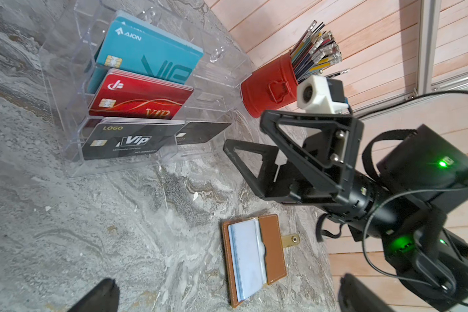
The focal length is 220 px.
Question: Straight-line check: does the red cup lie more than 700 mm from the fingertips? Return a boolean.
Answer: False

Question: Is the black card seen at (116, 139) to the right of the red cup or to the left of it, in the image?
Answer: left

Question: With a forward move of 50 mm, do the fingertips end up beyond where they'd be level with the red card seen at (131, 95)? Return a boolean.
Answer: False

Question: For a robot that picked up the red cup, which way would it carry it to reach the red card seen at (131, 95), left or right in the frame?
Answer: left

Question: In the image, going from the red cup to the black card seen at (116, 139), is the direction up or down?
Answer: down

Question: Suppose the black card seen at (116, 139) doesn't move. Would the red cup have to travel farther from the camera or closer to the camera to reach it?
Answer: closer

